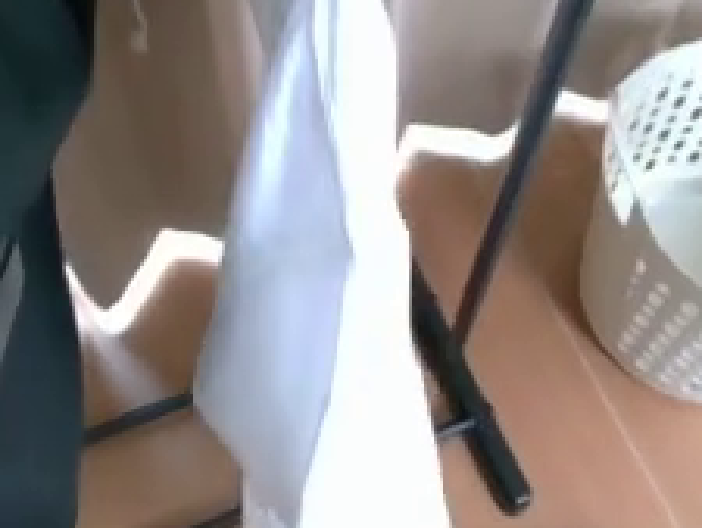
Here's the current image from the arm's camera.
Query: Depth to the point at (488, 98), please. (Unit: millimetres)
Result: That's 1350 mm.
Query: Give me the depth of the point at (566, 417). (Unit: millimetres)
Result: About 1293 mm from the camera.
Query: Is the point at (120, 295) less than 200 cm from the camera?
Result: yes
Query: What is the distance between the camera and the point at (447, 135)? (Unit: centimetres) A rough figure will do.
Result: Depth: 144 cm.
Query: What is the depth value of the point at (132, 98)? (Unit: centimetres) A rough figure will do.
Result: About 101 cm.
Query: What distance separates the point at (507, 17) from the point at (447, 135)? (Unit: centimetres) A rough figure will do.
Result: I get 28 cm.
